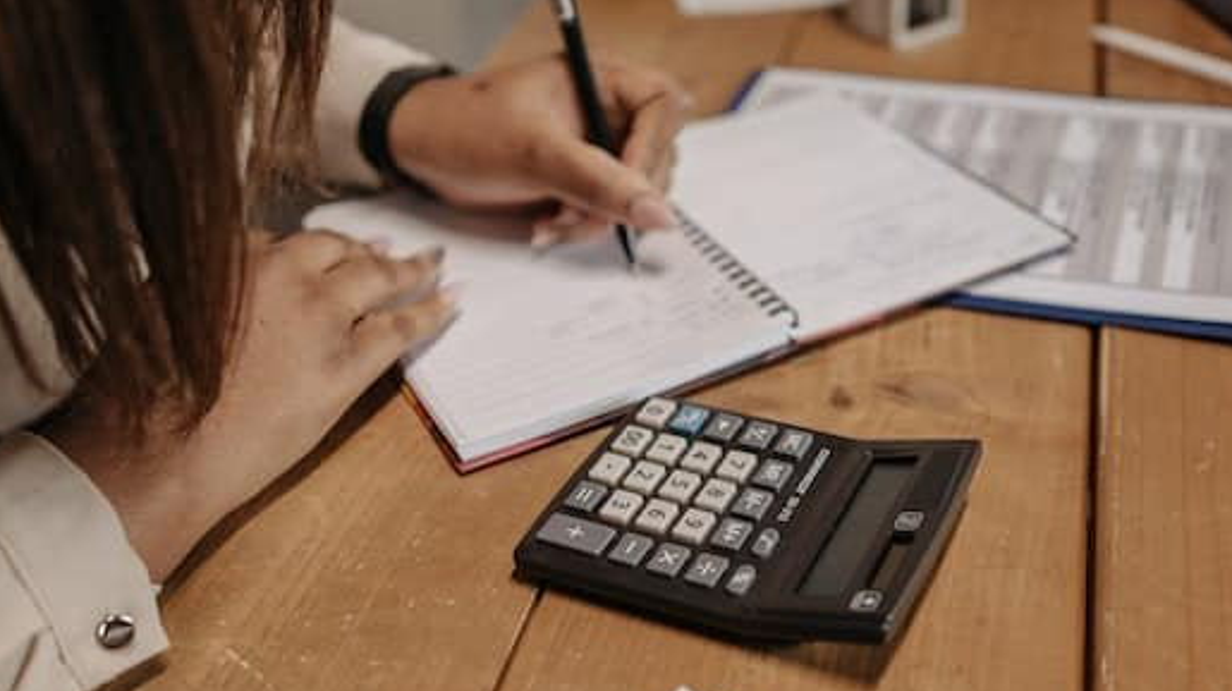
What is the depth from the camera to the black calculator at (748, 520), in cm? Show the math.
Opposite edges: (551, 499), (942, 555)
Physical span parallel to the image plane ≈ 15.6 cm
Apparent span = √((942 − 551)² + (555 − 499)²) = 395 px
Focal length ≈ 1320 px
Depth = focal length × physical span / apparent span = 1320 × 15.6 / 395 = 52.1 cm
